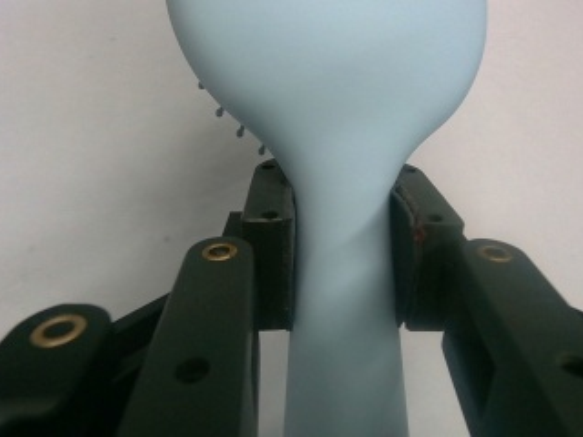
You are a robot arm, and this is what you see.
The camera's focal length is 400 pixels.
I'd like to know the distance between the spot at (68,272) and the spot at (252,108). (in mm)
87 mm.
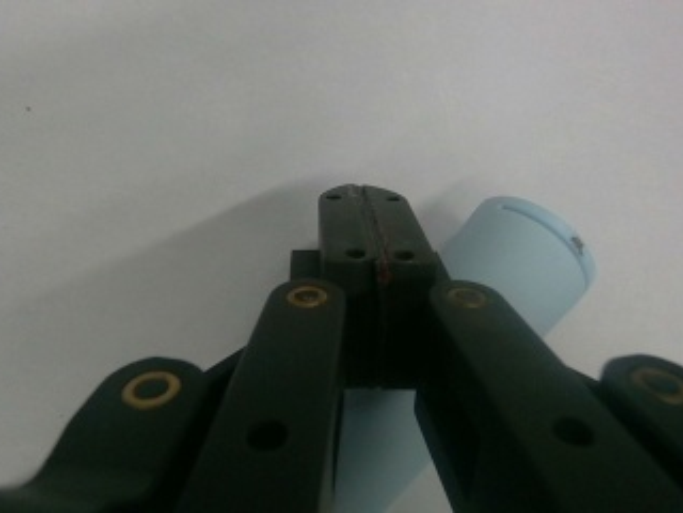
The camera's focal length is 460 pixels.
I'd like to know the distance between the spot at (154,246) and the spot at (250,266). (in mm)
23 mm.
